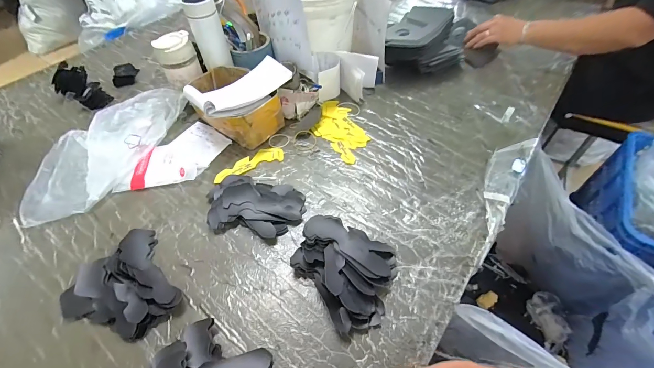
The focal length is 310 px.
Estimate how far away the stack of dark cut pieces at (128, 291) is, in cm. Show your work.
Edges: (61, 311), (158, 240)
True size ≈ 18.1 cm
Size in the image = sqrt((158 - 61)^2 + (311 - 240)^2) = 120 px
Depth = focal length * true size / size in the image = 310 * 18.1 / 120 = 46.8 cm
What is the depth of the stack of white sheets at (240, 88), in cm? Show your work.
Edges: (193, 106), (291, 71)
True size ≈ 21.5 cm
Size in the image = sqrt((291 - 193)^2 + (106 - 71)^2) = 104 px
Depth = focal length * true size / size in the image = 310 * 21.5 / 104 = 64.1 cm
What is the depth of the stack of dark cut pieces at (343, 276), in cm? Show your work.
Edges: (290, 264), (384, 305)
True size ≈ 15.8 cm
Size in the image = sqrt((384 - 290)^2 + (305 - 264)^2) = 103 px
Depth = focal length * true size / size in the image = 310 * 15.8 / 103 = 47.6 cm
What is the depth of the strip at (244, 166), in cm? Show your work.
Edges: (215, 177), (283, 152)
True size ≈ 15.3 cm
Size in the image = sqrt((283 - 215)^2 + (177 - 152)^2) = 72 px
Depth = focal length * true size / size in the image = 310 * 15.3 / 72 = 65.9 cm
